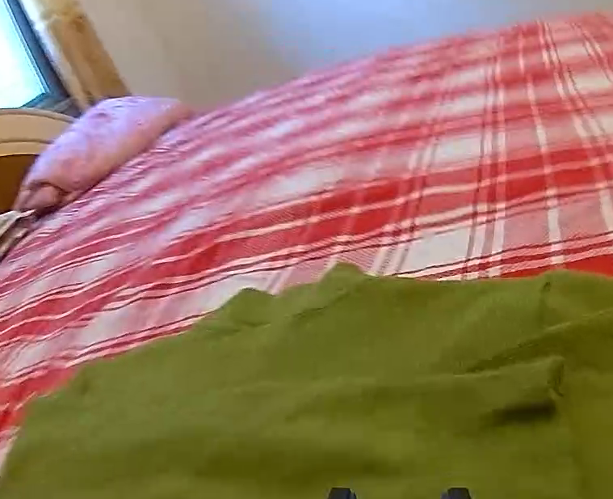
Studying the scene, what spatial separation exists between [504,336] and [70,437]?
0.936 ft

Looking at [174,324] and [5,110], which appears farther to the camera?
[5,110]

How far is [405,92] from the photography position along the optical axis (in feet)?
2.422

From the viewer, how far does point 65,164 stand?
1.339 m

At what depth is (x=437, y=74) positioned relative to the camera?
78.8 cm

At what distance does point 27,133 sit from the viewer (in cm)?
163.4

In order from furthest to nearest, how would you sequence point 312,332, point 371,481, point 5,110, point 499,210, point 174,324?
1. point 5,110
2. point 174,324
3. point 499,210
4. point 312,332
5. point 371,481

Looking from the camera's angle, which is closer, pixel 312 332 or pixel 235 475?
pixel 235 475

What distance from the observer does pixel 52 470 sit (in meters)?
0.280

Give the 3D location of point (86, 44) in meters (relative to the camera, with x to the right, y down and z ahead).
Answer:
(-0.952, -0.919, 1.867)

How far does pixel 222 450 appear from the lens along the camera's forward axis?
222 millimetres

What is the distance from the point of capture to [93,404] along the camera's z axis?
1.084ft

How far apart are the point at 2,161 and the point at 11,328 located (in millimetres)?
1185

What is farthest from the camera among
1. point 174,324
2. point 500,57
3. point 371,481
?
point 500,57

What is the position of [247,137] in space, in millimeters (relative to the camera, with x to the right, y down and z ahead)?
(-110, -206, 887)

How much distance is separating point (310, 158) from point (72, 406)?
378mm

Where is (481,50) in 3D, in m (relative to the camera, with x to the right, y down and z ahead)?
(0.305, -0.393, 0.852)

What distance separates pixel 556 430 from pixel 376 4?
218.0 cm

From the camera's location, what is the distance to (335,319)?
283 mm

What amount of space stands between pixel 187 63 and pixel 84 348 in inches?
87.74

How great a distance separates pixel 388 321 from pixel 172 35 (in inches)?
96.61

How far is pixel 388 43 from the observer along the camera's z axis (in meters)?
2.072

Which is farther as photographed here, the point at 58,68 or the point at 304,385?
the point at 58,68
